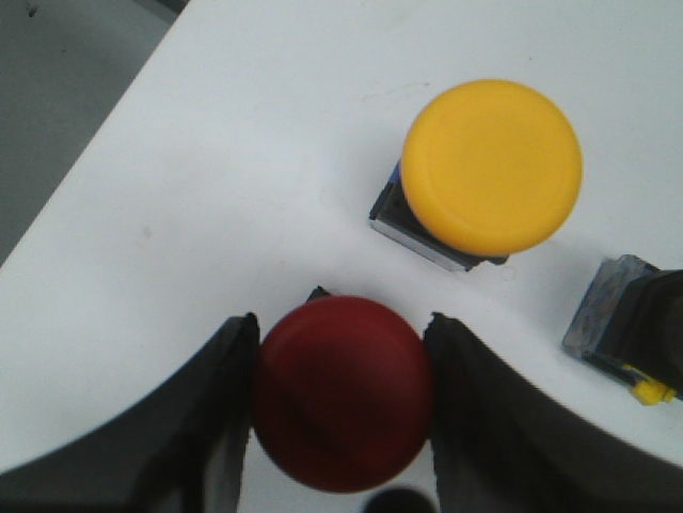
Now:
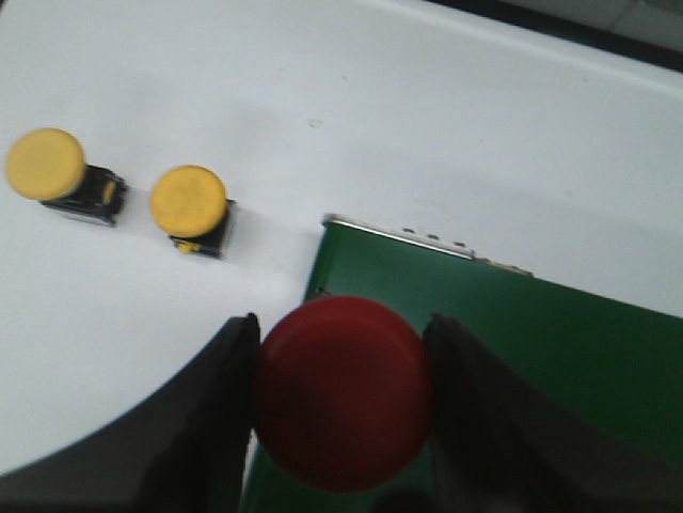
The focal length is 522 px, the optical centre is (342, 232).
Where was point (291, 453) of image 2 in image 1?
on the gripper
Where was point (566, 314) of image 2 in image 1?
out of view
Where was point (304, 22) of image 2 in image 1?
out of view
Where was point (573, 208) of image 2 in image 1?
out of view
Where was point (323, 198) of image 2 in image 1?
out of view
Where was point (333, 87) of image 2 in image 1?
out of view
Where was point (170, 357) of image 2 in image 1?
out of view
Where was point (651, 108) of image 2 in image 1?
out of view
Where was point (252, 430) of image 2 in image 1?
on the gripper
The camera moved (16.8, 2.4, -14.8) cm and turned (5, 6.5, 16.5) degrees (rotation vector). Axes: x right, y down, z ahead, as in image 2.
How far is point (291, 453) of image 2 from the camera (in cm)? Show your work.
In image 1: it moves with the camera, so can't triangulate
Depth ≈ 10.8 cm
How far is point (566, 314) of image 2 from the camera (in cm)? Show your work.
In image 1: out of view, so can't triangulate
Depth ≈ 27.0 cm
